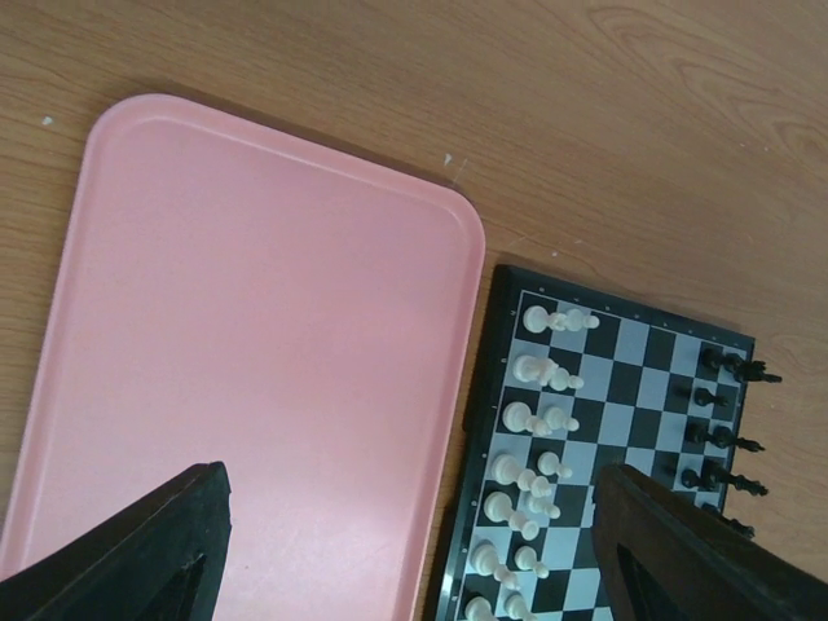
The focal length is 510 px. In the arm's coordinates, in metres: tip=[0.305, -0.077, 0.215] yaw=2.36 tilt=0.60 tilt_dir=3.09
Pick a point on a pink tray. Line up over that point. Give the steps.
Pink tray: pixel (263, 309)
Spot straight below the gripper: (246, 360)
Offset right in the image: about 0.009 m
Offset up in the image: about 0.027 m
Image right, in the arm's axes = (cos(yaw), sin(yaw)) = (cos(2.36), sin(2.36)) = (-0.710, 0.704)
Image up, in the arm's axes = (-sin(yaw), cos(yaw)) = (-0.704, -0.710)
Move = offset right * image right + offset up * image up = 0.009 * (-0.710, 0.704) + 0.027 * (-0.704, -0.710) = (-0.025, -0.013) m
New position = tip + move = (0.305, -0.077) + (-0.025, -0.013) = (0.280, -0.090) m
Length of the move = sqrt((-0.025)^2 + (-0.013)^2) = 0.028 m
Lined up before moving (within 0.02 m)? 0.028 >= 0.02, so no
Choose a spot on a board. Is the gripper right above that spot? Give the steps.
Board: pixel (639, 365)
Spot straight below the gripper: (246, 360)
Offset right in the image: about 0.288 m
Offset up in the image: about -0.021 m
Image right, in the arm's axes = (cos(yaw), sin(yaw)) = (cos(2.36), sin(2.36)) = (-0.710, 0.704)
Image up, in the arm's axes = (-sin(yaw), cos(yaw)) = (-0.704, -0.710)
Move = offset right * image right + offset up * image up = 0.288 * (-0.710, 0.704) + (-0.021) * (-0.704, -0.710) = (-0.190, 0.218) m
New position = tip + move = (0.305, -0.077) + (-0.190, 0.218) = (0.115, 0.141) m
Length of the move = sqrt((-0.190)^2 + 0.218^2) = 0.289 m
Lined up (within 0.02 m)? 0.289 >= 0.02, so no
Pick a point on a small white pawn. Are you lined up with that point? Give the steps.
Small white pawn: pixel (527, 562)
Spot straight below the gripper: (246, 360)
Offset right in the image: about 0.180 m
Offset up in the image: about -0.150 m
Image right, in the arm's axes = (cos(yaw), sin(yaw)) = (cos(2.36), sin(2.36)) = (-0.710, 0.704)
Image up, in the arm's axes = (-sin(yaw), cos(yaw)) = (-0.704, -0.710)
Move = offset right * image right + offset up * image up = 0.180 * (-0.710, 0.704) + (-0.150) * (-0.704, -0.710) = (-0.022, 0.233) m
New position = tip + move = (0.305, -0.077) + (-0.022, 0.233) = (0.283, 0.156) m
Length of the move = sqrt((-0.022)^2 + 0.233^2) = 0.234 m
Lined up (within 0.02 m)? 0.234 >= 0.02, so no
